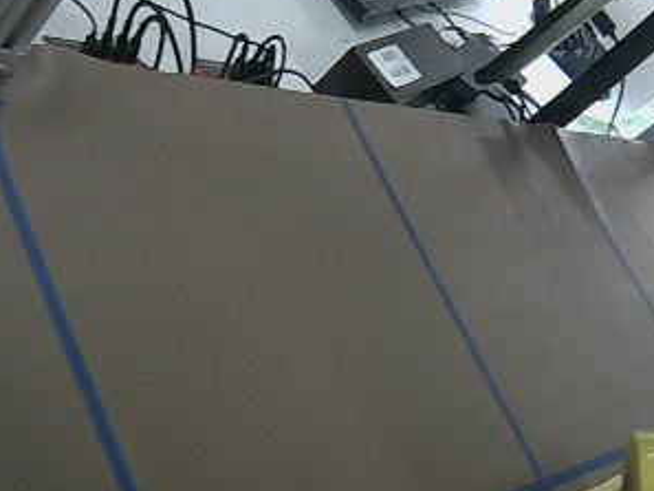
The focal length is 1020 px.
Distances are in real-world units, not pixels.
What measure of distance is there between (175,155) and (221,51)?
31.8 centimetres

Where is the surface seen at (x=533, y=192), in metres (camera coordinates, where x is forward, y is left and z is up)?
(1.146, -0.230, 0.059)

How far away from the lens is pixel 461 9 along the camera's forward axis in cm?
157.9

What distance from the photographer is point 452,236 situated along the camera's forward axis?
965mm

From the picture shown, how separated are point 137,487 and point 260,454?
0.328 feet

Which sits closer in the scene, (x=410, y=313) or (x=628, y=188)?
(x=410, y=313)

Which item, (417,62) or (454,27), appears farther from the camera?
(454,27)

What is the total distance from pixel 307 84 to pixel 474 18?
1.759ft

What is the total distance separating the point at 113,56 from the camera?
2.889 feet

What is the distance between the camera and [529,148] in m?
1.210

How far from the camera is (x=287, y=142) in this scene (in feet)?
2.834

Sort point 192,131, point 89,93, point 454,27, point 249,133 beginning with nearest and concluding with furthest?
point 89,93, point 192,131, point 249,133, point 454,27

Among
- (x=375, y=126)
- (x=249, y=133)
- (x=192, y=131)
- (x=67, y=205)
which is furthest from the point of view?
(x=375, y=126)

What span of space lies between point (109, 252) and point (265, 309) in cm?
12.6

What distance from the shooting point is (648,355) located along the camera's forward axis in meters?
1.112

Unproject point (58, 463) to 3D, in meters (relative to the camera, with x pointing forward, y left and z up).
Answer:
(0.534, 0.142, -0.115)

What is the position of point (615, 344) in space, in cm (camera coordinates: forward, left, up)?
(106.8, -30.1, -10.4)

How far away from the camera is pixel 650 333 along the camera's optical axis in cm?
114.6

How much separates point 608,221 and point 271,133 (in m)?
0.559

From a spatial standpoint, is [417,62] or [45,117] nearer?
[45,117]

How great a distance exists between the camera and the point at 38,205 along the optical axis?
24.80 inches

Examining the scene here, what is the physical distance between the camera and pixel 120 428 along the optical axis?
574 millimetres

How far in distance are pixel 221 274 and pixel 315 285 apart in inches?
3.74
